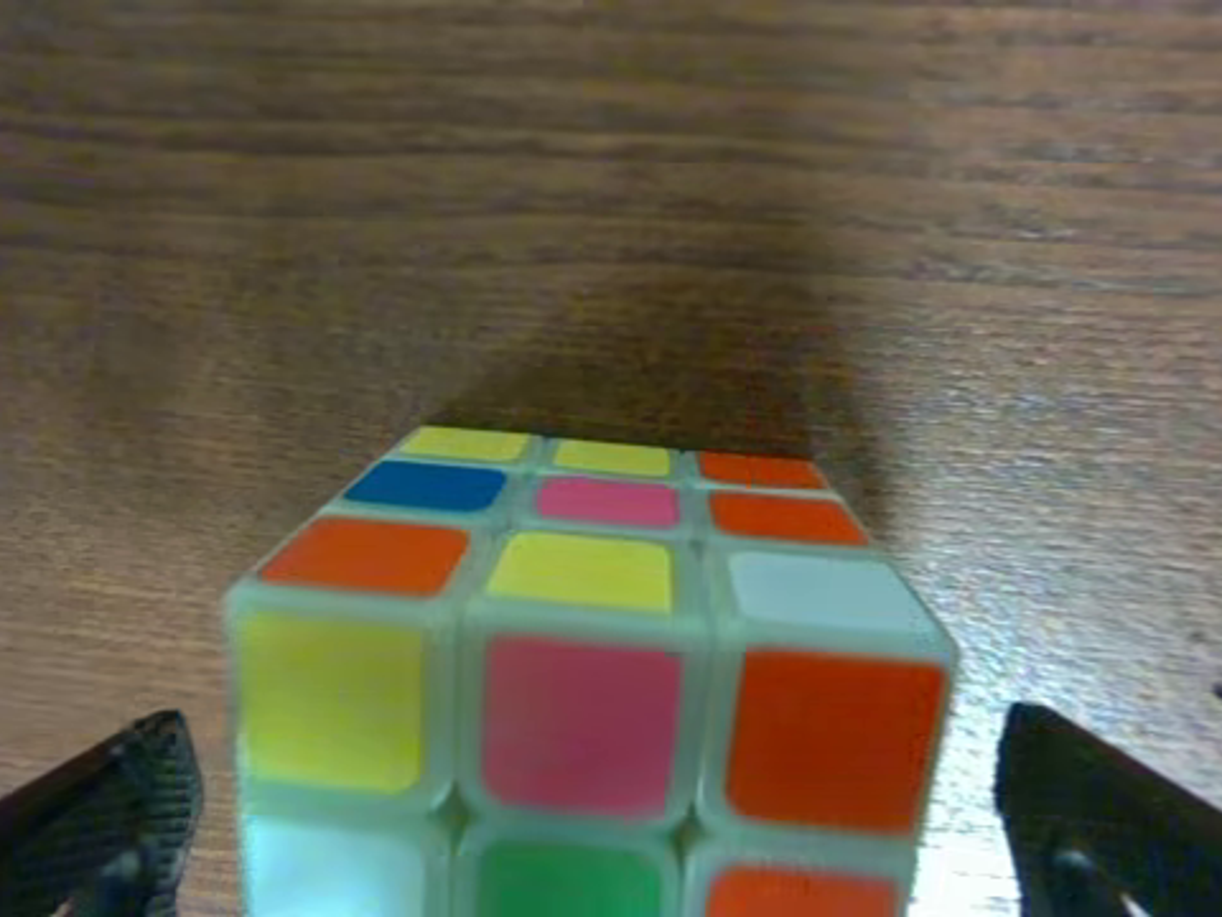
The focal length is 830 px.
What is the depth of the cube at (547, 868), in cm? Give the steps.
Actual size ≈ 1.8 cm
Edges: (454, 868), (675, 868)
Apparent size = 675 − 454 = 221 px
Distance from the camera = focal length × actual size / apparent size = 830 × 1.8 / 221 = 6.8 cm
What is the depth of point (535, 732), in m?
0.064
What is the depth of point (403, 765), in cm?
6.5
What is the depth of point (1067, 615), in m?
0.118
